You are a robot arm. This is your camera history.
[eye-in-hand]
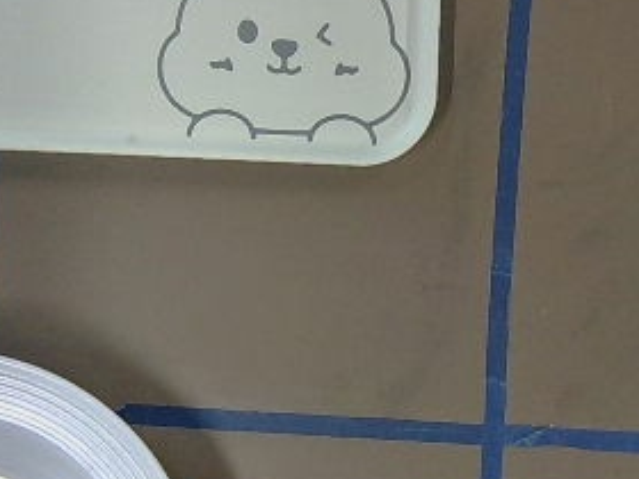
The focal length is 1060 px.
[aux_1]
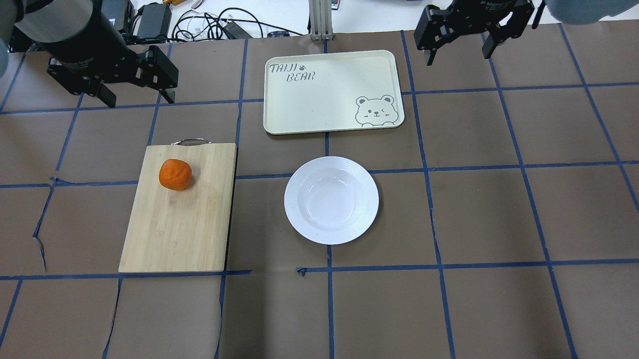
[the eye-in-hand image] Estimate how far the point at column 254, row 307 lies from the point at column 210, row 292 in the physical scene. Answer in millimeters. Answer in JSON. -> {"value_mm": 21}
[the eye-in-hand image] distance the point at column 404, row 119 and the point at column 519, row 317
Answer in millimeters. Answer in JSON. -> {"value_mm": 108}
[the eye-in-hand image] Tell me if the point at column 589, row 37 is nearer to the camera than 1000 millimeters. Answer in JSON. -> {"value": true}
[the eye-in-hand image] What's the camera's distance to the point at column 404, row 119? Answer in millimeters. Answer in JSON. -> {"value_mm": 500}
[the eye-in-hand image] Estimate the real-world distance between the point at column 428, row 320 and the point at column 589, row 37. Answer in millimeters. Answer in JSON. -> {"value_mm": 154}
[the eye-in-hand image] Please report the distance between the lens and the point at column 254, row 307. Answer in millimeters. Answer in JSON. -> {"value_mm": 508}
